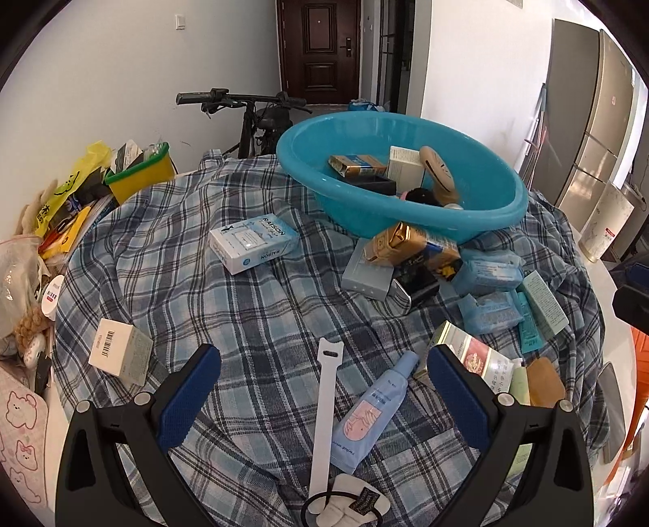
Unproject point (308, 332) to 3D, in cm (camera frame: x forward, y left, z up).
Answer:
(21.5, 1.4, -5.1)

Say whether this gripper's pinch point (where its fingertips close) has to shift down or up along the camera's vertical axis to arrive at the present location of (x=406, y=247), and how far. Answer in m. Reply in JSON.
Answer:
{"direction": "up", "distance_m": 0.057}

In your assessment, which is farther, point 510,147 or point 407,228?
point 510,147

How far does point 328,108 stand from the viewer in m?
3.223

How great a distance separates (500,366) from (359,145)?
406 millimetres

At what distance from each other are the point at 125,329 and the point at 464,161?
52.5cm

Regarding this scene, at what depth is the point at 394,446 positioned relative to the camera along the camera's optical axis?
0.155 m

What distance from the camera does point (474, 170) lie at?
0.337m

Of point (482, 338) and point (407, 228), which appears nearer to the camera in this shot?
point (407, 228)

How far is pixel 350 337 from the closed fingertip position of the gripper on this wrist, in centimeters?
9.5

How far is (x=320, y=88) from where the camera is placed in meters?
3.137

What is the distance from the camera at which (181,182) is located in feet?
1.289

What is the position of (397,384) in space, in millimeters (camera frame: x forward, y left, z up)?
(176, -57, -86)

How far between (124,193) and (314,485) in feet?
1.720

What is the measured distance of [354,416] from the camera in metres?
0.164

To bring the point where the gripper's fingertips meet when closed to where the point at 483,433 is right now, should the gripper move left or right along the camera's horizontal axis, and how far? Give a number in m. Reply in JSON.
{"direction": "right", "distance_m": 0.050}

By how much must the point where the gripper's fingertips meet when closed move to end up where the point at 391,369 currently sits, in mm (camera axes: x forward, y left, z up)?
(56, -54, -43)

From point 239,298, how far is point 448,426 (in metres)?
0.227

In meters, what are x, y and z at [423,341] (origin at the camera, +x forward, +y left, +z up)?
(0.213, -0.092, -0.062)

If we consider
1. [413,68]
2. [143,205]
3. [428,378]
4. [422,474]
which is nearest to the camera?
[422,474]

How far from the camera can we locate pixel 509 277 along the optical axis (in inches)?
8.47

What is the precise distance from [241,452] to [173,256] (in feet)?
0.817

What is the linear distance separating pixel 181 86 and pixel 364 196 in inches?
49.39

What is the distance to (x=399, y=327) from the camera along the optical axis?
0.719 ft

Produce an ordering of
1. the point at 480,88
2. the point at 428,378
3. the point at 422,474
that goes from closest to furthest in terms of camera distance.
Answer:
the point at 422,474, the point at 428,378, the point at 480,88

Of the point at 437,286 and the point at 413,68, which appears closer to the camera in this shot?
the point at 437,286

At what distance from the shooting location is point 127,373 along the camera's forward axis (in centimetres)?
15.9
